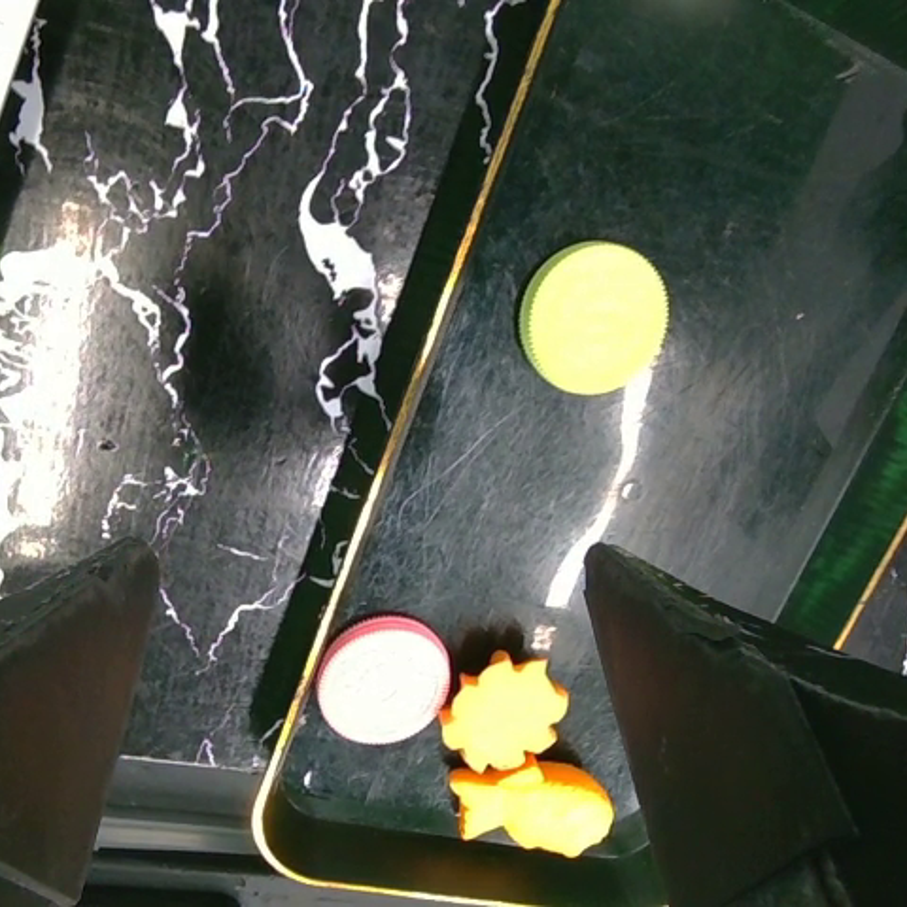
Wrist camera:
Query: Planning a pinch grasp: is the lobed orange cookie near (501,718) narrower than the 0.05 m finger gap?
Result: yes
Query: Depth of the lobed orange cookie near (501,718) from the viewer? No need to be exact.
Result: about 0.25 m
